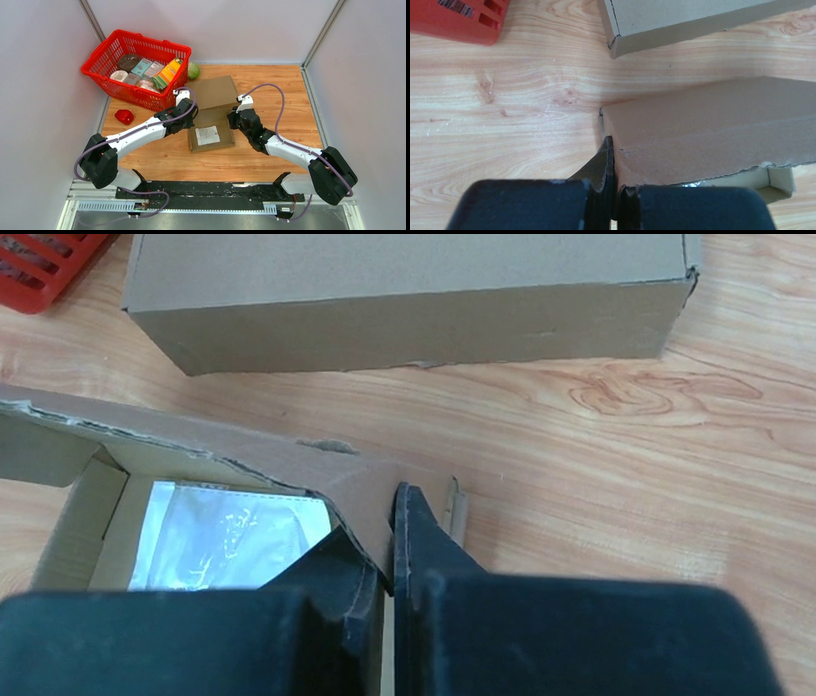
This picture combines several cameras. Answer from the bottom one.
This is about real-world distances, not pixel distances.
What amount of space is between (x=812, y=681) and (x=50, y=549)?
338 millimetres

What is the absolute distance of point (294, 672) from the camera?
3.5 centimetres

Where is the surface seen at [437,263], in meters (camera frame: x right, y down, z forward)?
(0.012, -0.086, 0.219)

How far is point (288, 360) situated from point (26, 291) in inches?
7.34

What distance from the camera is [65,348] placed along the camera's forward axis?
332 mm

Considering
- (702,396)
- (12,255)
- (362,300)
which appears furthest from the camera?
(12,255)

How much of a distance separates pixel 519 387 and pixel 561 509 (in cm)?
6.3

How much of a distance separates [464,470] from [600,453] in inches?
2.53

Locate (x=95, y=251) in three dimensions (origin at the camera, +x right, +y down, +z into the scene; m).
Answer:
(-0.210, -0.143, 0.333)

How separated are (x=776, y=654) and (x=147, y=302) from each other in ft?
1.04

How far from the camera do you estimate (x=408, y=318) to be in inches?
9.31

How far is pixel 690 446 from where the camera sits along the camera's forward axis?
0.793ft

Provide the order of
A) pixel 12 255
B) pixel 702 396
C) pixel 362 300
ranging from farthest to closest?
pixel 12 255
pixel 702 396
pixel 362 300

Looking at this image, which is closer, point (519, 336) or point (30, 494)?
point (519, 336)

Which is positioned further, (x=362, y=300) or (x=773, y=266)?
(x=773, y=266)

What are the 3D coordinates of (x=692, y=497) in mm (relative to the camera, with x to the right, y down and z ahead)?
(126, 14, 237)

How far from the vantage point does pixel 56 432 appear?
9.10 inches

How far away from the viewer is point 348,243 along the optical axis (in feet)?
0.76

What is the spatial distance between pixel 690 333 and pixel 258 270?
20.8cm

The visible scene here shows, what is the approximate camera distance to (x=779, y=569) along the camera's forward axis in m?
0.22

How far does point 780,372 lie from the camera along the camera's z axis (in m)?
0.24

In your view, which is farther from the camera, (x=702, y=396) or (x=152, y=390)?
(x=152, y=390)

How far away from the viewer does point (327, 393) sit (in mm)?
285
